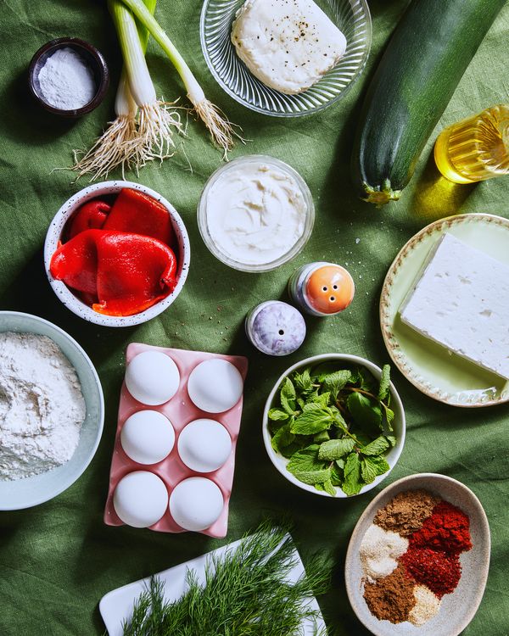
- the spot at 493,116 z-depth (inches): 30.7
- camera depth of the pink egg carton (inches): 30.9
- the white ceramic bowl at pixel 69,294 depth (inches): 28.6
